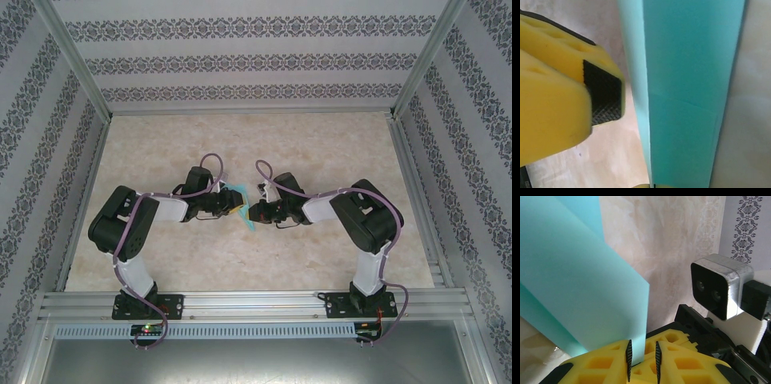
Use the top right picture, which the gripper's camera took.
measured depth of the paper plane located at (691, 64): 8 centimetres
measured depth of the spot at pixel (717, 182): 8 centimetres
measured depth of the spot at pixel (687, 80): 8 centimetres
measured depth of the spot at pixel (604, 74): 8 centimetres
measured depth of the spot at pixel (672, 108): 9 centimetres
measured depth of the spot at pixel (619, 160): 14 centimetres
